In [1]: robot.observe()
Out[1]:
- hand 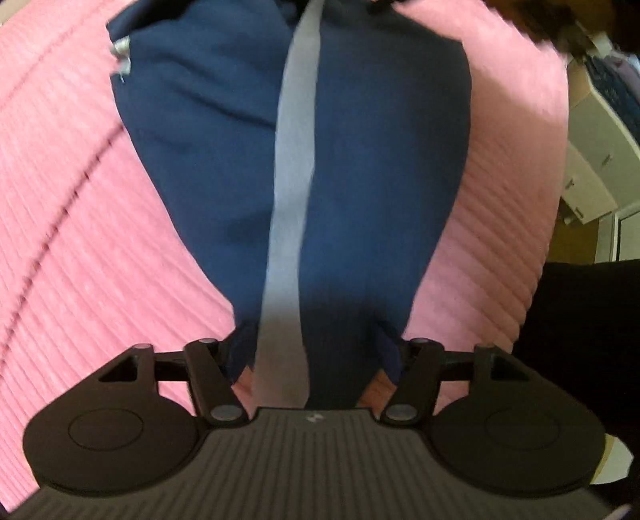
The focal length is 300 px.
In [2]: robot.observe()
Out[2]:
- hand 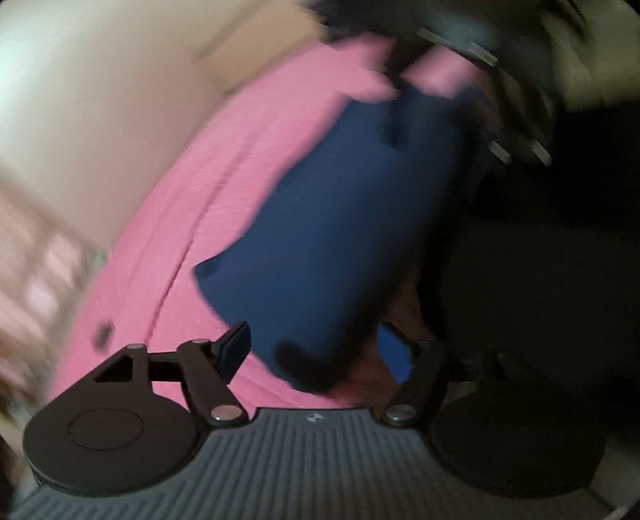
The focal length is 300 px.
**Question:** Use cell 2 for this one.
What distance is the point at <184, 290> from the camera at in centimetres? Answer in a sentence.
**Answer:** The point at <184, 290> sits about 39.7cm away.

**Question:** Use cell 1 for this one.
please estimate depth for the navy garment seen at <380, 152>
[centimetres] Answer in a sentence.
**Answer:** I'd say 19.3cm.

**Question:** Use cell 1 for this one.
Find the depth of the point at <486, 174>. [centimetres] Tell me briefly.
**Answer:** Approximately 23.6cm.

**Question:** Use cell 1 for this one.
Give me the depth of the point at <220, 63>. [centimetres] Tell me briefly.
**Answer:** Roughly 19.5cm.

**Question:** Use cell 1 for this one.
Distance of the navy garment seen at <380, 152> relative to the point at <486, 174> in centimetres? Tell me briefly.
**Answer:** Roughly 12.2cm.

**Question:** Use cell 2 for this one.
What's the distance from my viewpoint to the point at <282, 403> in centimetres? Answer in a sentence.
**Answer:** The camera is 19.9cm from the point at <282, 403>.

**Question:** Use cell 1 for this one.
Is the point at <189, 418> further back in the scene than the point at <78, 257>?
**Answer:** nope

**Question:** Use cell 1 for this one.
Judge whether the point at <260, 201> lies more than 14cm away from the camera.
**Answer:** yep

